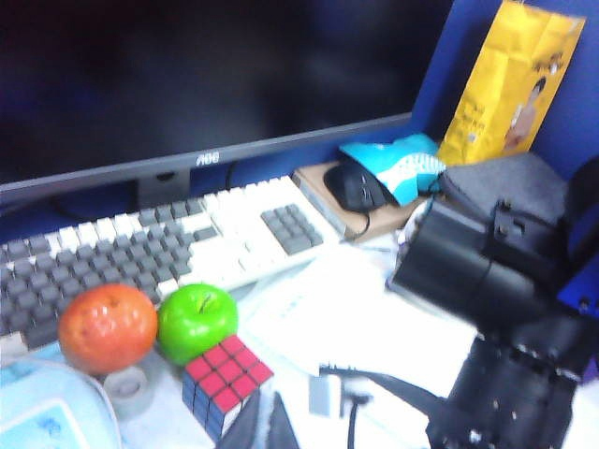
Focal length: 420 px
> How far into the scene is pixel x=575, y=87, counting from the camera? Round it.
approx. 0.71 metres
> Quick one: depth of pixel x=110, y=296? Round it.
approx. 0.36 metres
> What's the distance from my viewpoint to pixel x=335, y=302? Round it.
approx. 0.52 metres
